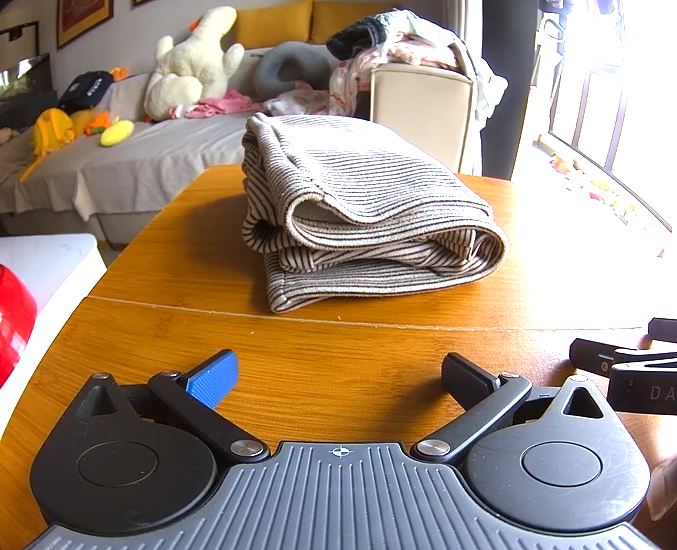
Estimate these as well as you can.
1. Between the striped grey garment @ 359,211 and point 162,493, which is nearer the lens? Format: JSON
{"estimate": "point 162,493"}
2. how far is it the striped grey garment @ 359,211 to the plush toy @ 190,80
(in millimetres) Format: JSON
{"estimate_mm": 1381}
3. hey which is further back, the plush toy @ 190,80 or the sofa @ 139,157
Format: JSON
{"estimate": "plush toy"}
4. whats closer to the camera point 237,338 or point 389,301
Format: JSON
{"estimate": "point 237,338"}
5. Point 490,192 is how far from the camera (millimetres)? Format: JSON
{"estimate_mm": 338}
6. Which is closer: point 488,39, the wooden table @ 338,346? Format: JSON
{"estimate": "wooden table @ 338,346"}
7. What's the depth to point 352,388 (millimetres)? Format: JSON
{"estimate_mm": 148}
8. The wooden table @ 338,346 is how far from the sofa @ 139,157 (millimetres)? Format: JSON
{"estimate_mm": 1016}
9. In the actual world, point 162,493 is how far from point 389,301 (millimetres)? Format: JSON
{"estimate_mm": 169}
